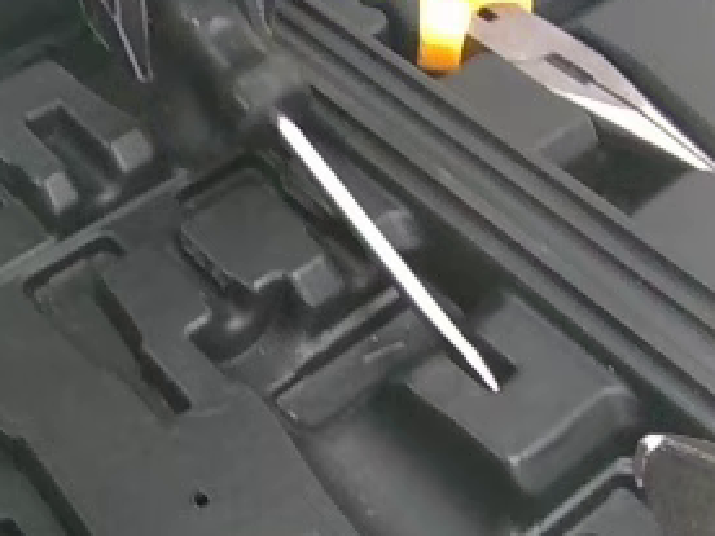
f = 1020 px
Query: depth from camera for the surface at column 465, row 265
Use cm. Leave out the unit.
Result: 22
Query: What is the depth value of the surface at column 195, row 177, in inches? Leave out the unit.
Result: 9
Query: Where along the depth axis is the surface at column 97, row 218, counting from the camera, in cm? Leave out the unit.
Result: 23
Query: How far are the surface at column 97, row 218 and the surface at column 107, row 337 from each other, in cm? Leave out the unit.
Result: 4
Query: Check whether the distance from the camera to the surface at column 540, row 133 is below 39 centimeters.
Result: yes
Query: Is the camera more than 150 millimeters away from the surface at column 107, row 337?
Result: yes
